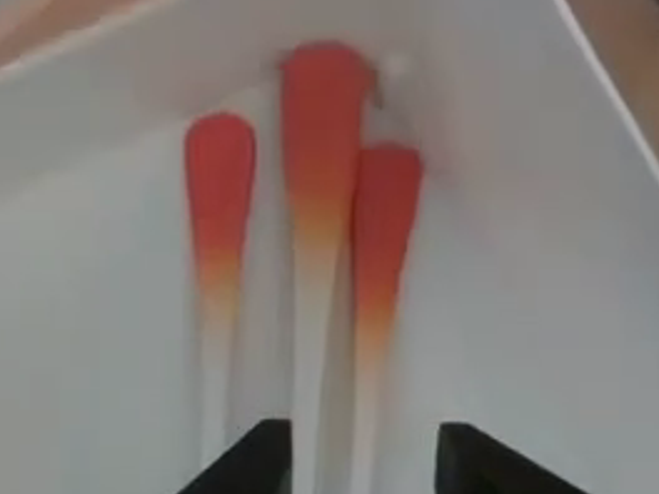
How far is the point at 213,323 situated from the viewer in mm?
189

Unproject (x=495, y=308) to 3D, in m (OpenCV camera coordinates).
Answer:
(0.040, 0.015, 0.196)

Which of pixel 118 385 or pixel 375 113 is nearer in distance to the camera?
pixel 118 385

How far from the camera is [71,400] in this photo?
0.603 feet

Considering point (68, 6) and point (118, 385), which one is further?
point (68, 6)

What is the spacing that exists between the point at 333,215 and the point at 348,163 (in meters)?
0.013

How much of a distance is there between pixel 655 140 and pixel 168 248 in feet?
0.412

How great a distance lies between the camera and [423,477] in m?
0.186

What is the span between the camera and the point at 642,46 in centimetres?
21.7

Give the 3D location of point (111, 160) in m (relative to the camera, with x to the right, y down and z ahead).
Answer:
(-0.053, -0.021, 0.198)

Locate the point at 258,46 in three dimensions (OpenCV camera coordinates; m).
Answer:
(-0.017, -0.047, 0.196)

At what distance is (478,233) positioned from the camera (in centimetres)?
19.9

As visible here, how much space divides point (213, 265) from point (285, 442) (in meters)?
0.100

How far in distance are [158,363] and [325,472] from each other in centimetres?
4.7

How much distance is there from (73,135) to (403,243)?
0.081 m

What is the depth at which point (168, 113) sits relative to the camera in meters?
0.198

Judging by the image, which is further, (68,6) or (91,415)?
(68,6)

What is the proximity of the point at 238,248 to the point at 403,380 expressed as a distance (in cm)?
5.0

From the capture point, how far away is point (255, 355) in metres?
0.189

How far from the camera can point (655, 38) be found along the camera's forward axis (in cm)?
21.8

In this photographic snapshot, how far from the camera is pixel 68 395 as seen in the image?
184 mm
